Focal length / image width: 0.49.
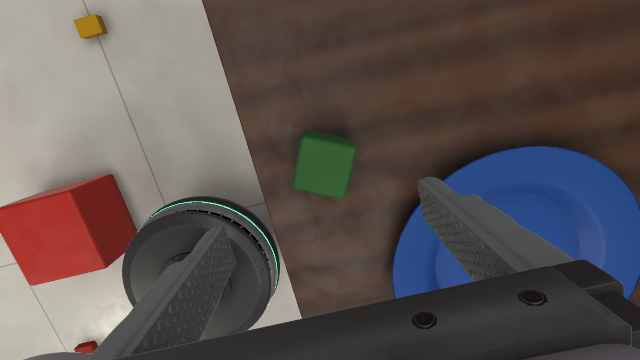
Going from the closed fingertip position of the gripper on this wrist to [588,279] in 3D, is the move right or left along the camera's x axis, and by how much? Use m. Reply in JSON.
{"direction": "right", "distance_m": 0.060}

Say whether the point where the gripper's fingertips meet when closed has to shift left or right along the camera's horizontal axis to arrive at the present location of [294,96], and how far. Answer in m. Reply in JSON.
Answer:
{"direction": "left", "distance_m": 0.027}

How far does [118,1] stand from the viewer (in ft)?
3.10

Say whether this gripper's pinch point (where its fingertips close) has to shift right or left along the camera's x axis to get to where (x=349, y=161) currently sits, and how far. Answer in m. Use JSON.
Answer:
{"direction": "right", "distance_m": 0.024}

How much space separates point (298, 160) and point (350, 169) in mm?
46

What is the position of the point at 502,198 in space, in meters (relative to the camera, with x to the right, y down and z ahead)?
(0.190, 0.019, 0.338)

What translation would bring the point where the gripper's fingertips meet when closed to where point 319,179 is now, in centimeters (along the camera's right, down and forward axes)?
(-0.3, -2.5, 10.3)

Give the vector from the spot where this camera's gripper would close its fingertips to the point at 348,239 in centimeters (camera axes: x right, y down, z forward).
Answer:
(2.9, 4.1, 17.2)

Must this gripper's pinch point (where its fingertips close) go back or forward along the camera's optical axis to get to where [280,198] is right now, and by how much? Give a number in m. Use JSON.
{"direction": "forward", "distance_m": 0.160}

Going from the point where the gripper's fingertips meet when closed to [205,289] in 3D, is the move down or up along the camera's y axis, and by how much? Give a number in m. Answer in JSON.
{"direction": "down", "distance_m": 0.025}

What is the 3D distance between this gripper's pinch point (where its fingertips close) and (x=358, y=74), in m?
0.18

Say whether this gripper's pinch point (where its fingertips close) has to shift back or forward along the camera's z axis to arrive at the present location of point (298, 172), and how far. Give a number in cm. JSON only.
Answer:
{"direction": "forward", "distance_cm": 10.1}

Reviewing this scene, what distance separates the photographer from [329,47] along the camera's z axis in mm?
305

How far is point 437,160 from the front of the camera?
1.093ft

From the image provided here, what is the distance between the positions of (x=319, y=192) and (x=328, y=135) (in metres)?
0.06

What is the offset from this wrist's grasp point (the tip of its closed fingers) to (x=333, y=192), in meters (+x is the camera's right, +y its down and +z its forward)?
(0.010, -0.013, 0.106)

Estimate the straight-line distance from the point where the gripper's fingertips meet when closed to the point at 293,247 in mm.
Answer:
185

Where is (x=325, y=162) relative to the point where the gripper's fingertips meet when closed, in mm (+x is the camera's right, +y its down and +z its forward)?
(3, -40, 99)

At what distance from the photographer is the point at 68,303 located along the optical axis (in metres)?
1.21

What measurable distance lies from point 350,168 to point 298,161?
4.6 centimetres
